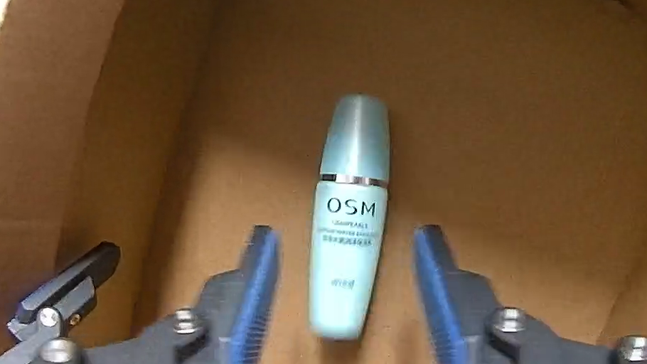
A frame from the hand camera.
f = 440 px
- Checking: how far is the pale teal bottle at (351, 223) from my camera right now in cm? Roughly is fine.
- 15 centimetres.
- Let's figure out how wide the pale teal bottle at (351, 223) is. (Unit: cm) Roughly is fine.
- 3 centimetres
